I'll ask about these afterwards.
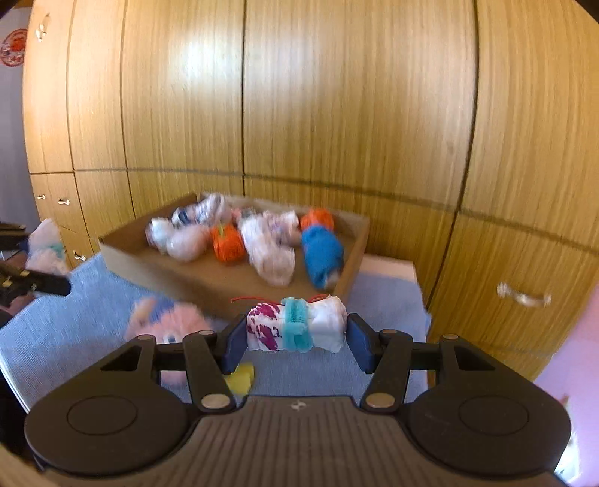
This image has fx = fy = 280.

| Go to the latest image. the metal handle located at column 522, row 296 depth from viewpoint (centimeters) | 34 |
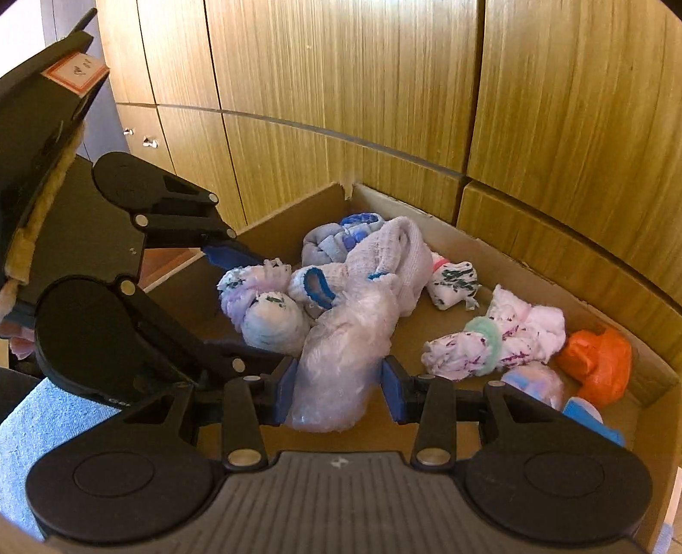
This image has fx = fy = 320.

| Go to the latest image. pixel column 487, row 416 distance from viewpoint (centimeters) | 7 |
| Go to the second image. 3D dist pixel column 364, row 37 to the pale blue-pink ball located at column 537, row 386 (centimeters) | 24 |
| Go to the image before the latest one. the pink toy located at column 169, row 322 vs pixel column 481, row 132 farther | pixel column 481, row 132 |
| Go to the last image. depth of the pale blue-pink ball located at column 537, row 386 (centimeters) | 14 |
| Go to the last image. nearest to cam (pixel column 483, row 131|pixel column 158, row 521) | pixel column 158, row 521 |
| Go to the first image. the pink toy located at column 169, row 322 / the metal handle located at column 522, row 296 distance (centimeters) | 48 |
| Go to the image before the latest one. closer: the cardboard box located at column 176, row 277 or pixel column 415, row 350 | pixel column 415, row 350 |
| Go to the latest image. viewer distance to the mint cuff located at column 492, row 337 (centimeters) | 16 |
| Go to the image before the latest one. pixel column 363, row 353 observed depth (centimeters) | 10 |
